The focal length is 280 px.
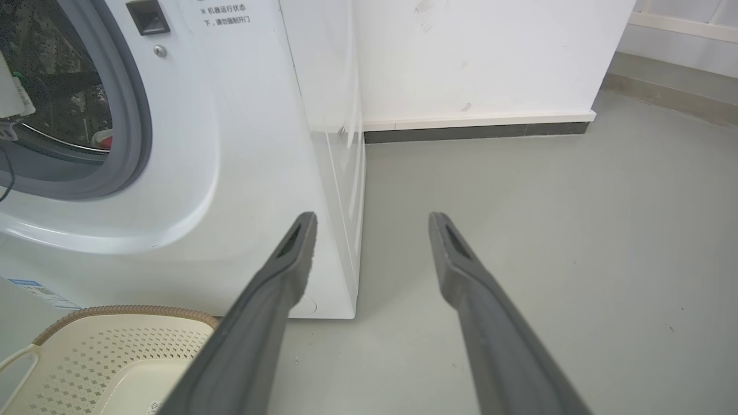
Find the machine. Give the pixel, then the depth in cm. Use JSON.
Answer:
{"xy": [243, 173], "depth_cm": 26.1}

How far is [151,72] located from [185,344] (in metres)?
0.418

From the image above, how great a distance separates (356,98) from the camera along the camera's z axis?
0.624m

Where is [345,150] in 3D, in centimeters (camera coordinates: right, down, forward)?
(-3.4, -8.2, 42.7)

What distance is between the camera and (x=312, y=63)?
0.245m

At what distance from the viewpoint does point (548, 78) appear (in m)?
0.737

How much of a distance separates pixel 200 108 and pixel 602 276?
683 mm

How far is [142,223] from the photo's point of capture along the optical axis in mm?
349

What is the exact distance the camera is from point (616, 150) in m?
0.769

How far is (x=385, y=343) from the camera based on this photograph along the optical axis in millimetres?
478

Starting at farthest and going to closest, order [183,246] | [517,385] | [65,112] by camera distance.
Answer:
[65,112] → [183,246] → [517,385]

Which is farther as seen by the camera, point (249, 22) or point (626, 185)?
point (626, 185)

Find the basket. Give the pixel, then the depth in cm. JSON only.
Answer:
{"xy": [126, 312], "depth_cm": 39.7}

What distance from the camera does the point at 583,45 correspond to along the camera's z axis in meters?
0.674

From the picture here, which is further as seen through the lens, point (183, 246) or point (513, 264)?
point (513, 264)

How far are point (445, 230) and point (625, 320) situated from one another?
1.879 feet

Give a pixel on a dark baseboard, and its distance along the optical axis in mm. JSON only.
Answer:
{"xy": [478, 130], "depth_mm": 858}

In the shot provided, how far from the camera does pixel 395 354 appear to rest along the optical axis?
46.4cm

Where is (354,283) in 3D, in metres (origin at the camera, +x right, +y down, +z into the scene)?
(-0.022, 0.133, 0.477)

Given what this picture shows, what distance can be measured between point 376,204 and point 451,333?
34.8 centimetres
